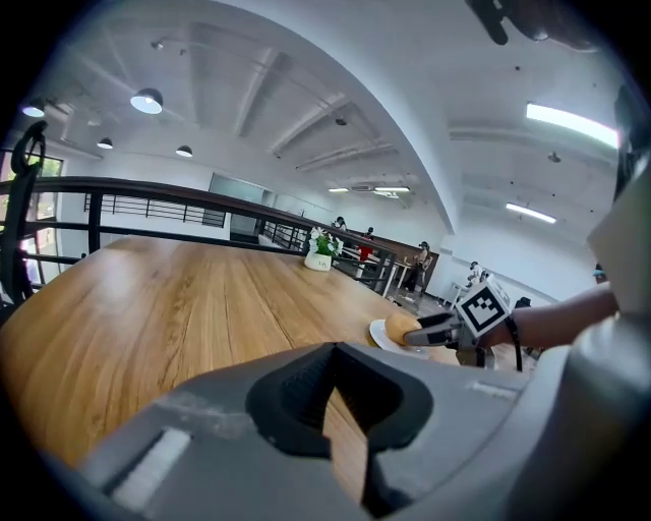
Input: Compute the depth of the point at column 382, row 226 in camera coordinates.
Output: around 5.15 metres
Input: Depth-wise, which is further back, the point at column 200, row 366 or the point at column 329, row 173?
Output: the point at column 329, row 173
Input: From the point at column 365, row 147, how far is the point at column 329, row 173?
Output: around 2.38 metres
